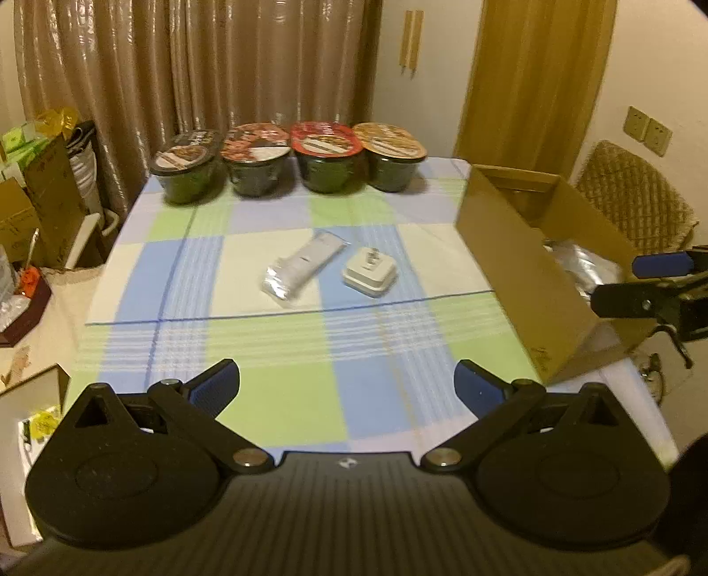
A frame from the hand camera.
How far away does the white wrapped packet at x=303, y=268 sit from the point where this was shot? (in cm) Number only.
45
What distance is the checked tablecloth at x=275, y=398 from the camera at? (in cm) Number only.
32
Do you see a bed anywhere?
no
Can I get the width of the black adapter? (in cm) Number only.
not visible
